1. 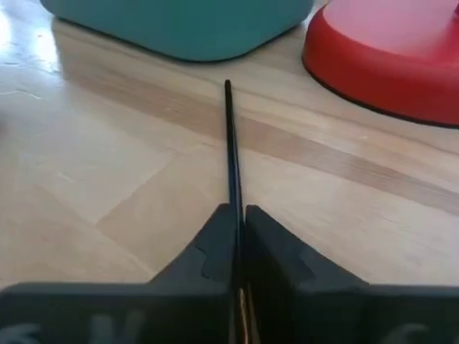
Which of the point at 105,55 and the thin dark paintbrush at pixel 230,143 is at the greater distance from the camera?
point at 105,55
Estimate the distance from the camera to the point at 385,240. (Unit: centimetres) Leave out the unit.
10.4
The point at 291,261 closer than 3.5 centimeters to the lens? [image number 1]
No.
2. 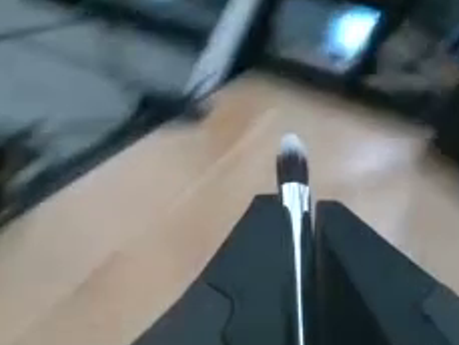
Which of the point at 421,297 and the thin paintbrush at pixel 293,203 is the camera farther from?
thin paintbrush at pixel 293,203
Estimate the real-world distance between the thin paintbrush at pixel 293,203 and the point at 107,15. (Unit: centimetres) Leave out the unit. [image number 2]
68.9
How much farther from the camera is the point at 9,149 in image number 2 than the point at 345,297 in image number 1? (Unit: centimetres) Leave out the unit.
27.7
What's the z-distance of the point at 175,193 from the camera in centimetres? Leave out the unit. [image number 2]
41.5
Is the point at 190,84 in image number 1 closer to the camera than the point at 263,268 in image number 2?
No.
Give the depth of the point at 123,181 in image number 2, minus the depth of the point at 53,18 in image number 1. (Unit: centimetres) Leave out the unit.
15.1
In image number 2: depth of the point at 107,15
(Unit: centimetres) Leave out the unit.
75.0
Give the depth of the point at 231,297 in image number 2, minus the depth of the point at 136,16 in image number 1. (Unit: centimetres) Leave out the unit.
-12.7
